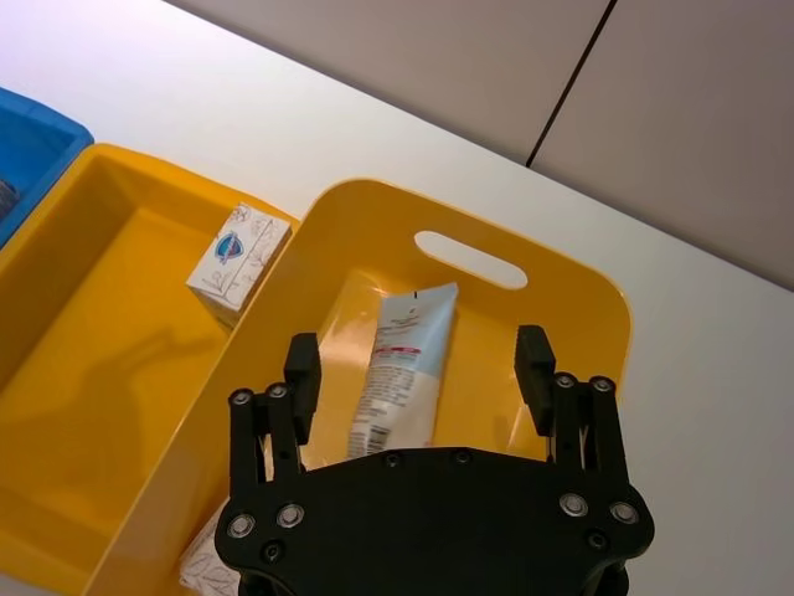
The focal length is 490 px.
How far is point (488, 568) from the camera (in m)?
0.095
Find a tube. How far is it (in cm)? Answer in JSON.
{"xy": [403, 374], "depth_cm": 33.2}
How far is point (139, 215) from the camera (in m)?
0.394
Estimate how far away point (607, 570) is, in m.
0.100
